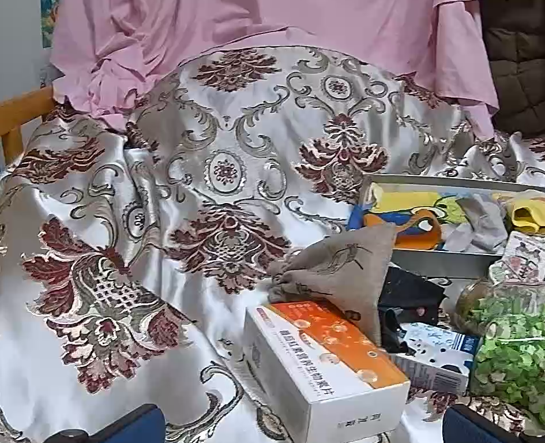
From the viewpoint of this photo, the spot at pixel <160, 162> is 0.663m away.
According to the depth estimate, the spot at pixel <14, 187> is 0.391m from the camera.
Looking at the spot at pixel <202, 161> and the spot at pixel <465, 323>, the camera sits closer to the spot at pixel <465, 323>.
